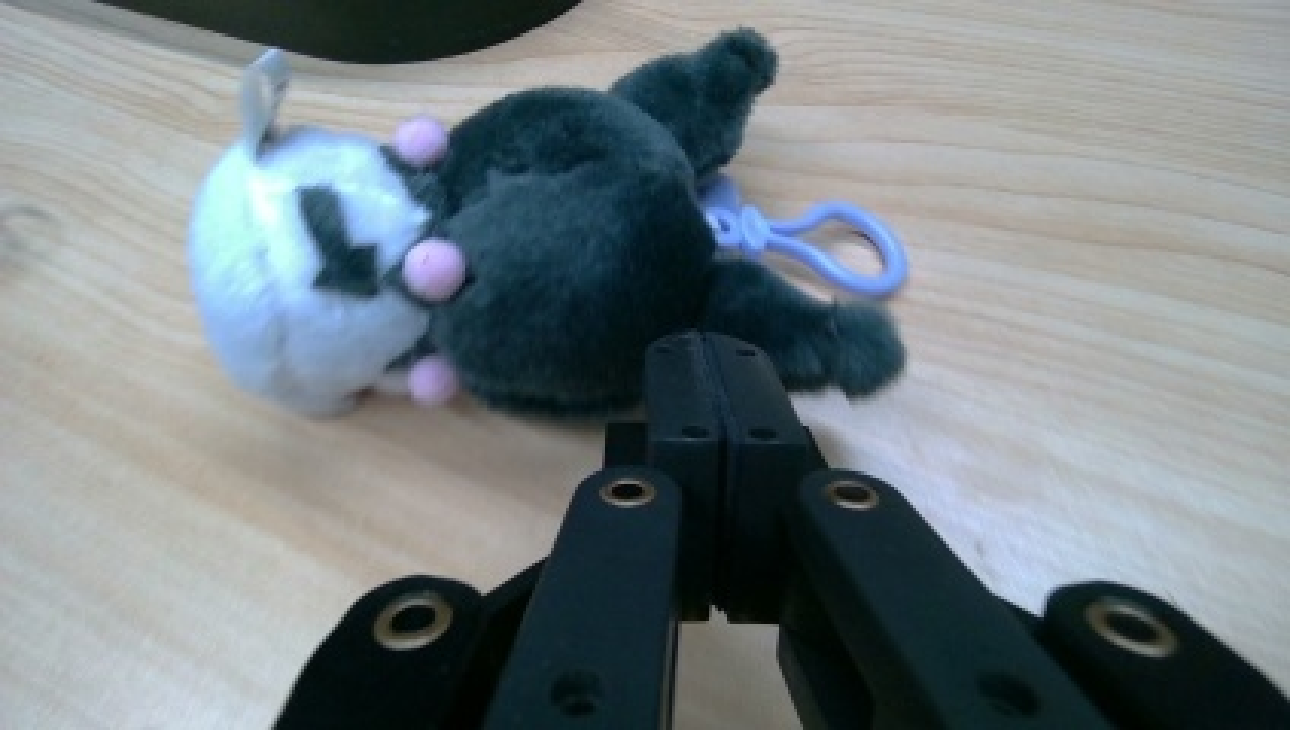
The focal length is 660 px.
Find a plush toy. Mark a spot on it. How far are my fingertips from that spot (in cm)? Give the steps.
Where the fingertips would meet: at (695, 415), depth ≈ 11.2 cm
Plush toy: at (476, 260), depth ≈ 11.6 cm
Forward = object depth - fingertip depth = 11.6 - 11.2 = 0.4 cm
Right of the fingertips ≈ -3.8 cm
Down from the fingertips ≈ -2.7 cm
Straight-line distance = √(forward² + right² + down²) = √(0.4² + (-3.8)² + (-2.7)²) = 4.7 cm
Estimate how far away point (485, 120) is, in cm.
12.7
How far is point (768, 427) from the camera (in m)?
0.08
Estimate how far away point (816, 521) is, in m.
0.07
